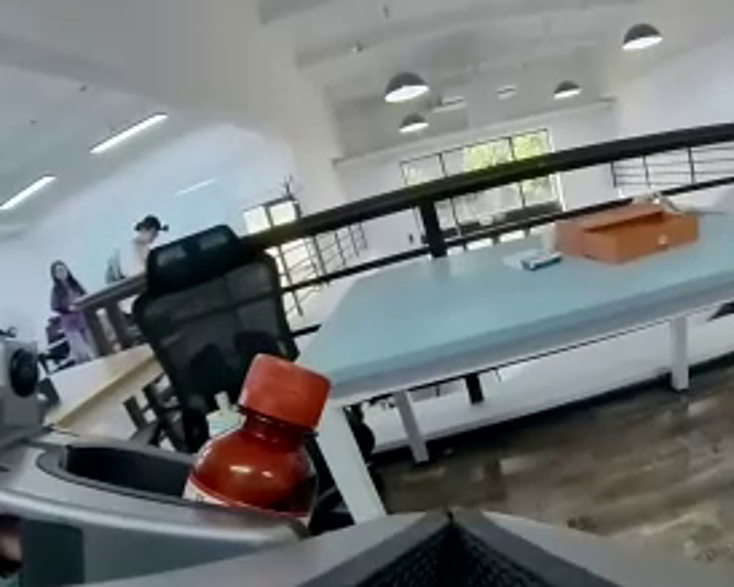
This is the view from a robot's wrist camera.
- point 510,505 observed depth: 111.8 cm.
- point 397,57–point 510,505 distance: 508.2 cm.
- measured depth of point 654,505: 87.4 cm.
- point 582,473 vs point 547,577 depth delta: 105.2 cm.
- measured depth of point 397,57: 468.4 cm.
